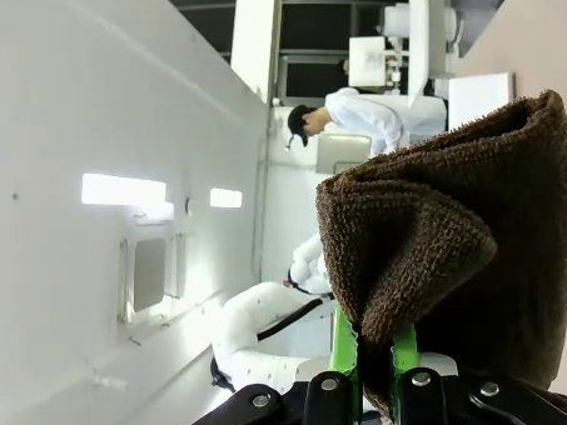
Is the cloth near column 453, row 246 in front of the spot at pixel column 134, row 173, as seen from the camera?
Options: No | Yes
Yes
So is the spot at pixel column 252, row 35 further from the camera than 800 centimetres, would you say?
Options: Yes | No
No
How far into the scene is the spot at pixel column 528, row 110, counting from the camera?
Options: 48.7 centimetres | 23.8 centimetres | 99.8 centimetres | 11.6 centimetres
11.6 centimetres
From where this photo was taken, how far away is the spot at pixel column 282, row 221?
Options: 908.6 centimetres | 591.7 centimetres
591.7 centimetres
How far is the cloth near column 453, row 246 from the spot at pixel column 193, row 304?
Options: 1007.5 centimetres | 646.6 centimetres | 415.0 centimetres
415.0 centimetres
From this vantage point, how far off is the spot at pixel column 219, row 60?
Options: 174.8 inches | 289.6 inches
174.8 inches
